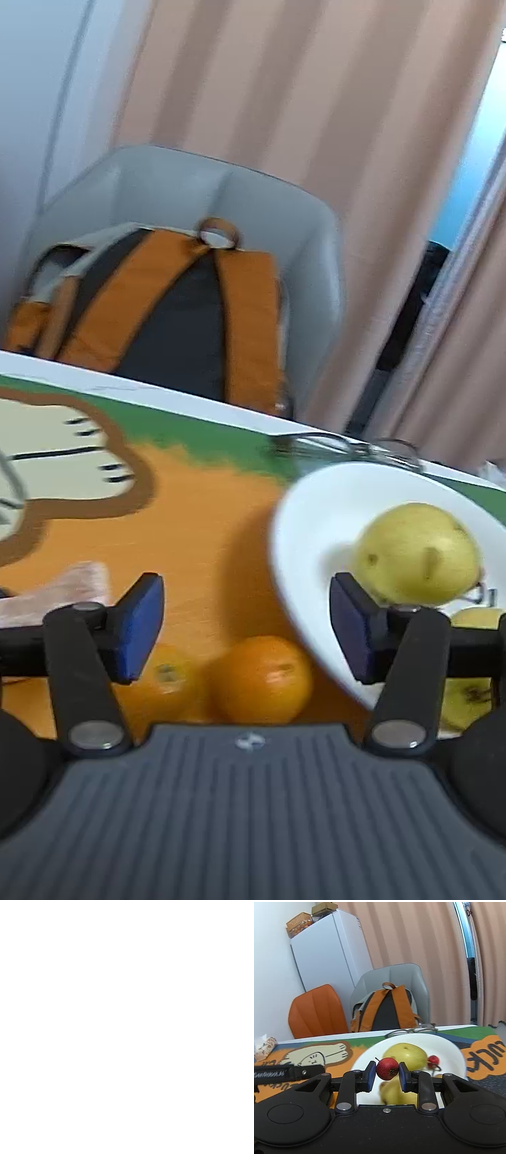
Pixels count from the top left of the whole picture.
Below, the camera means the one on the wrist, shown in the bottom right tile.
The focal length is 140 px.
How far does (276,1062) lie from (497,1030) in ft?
6.326

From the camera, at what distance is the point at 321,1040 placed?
515mm

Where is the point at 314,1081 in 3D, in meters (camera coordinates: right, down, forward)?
(-0.042, 0.034, 0.082)

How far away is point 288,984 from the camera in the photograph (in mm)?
993

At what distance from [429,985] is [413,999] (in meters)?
0.800

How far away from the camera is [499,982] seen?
3.418 ft

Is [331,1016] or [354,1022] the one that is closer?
[354,1022]

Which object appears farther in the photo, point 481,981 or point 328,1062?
point 481,981

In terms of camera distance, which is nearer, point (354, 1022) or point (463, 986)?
point (354, 1022)

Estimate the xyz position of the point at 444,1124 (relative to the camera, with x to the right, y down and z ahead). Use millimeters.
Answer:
(24, 37, 42)

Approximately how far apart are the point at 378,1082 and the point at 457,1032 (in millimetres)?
237

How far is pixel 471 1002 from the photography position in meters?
1.333

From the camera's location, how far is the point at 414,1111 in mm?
54

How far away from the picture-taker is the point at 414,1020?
1.979 ft

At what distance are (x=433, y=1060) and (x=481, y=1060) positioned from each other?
0.106m

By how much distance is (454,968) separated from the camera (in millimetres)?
1165

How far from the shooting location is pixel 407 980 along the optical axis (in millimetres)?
696
